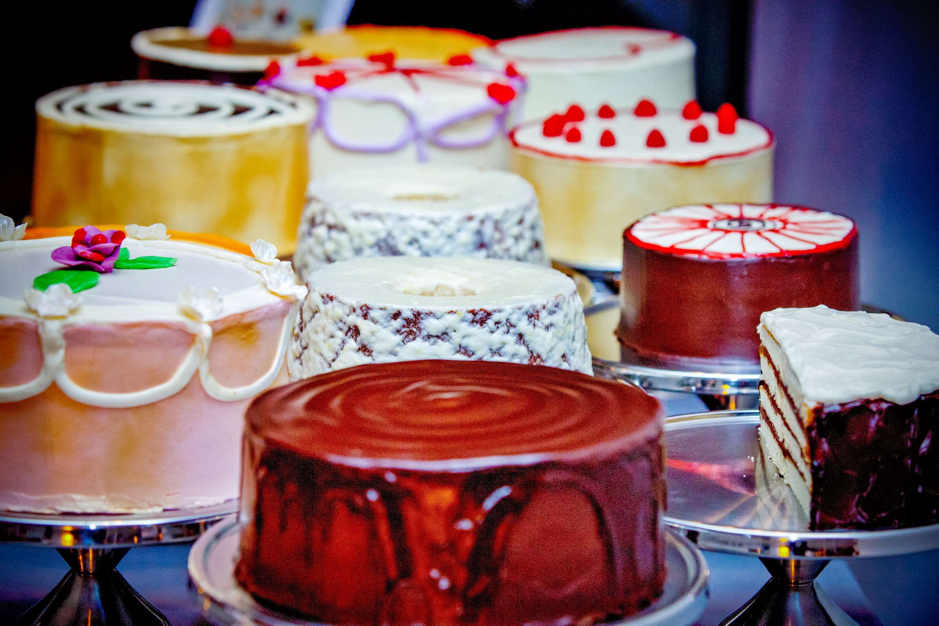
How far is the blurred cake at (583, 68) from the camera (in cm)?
301.8
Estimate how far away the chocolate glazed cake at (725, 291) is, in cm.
243.2
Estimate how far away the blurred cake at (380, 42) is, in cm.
318.7
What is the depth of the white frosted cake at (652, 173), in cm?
270.0
